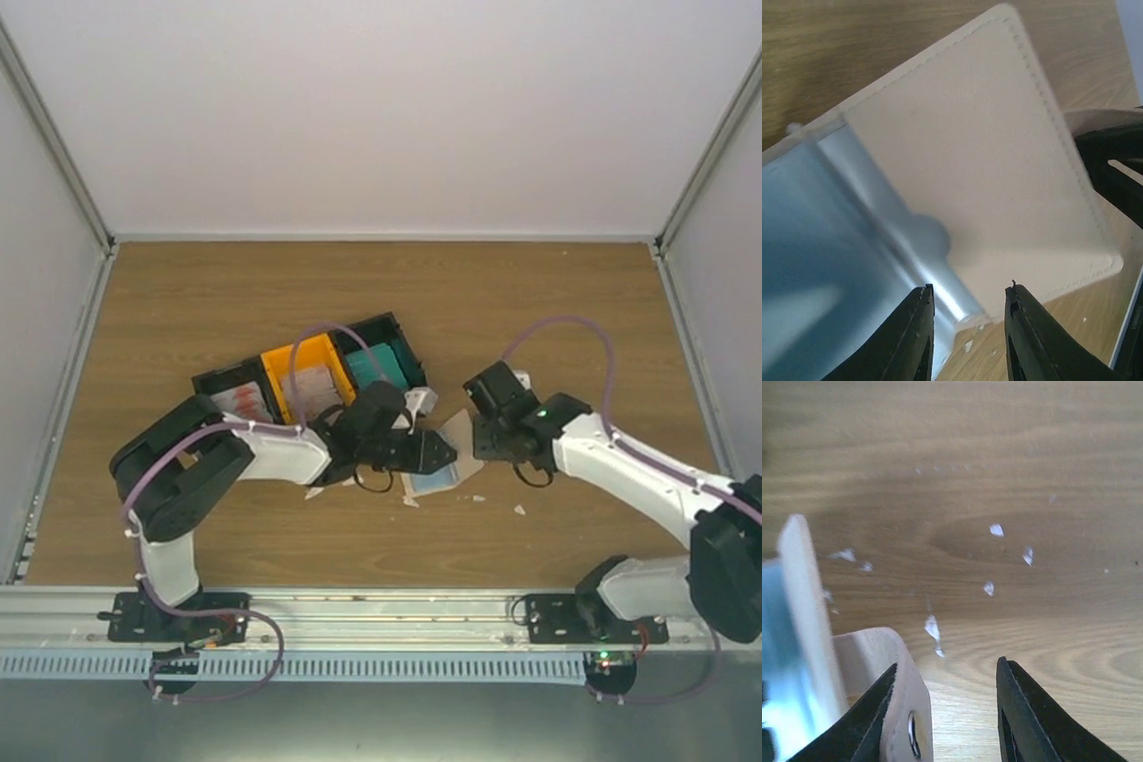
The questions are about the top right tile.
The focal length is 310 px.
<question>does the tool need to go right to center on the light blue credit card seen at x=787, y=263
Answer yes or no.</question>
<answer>no</answer>
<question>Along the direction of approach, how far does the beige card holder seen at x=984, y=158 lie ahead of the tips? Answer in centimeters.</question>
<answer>2.7 centimeters</answer>
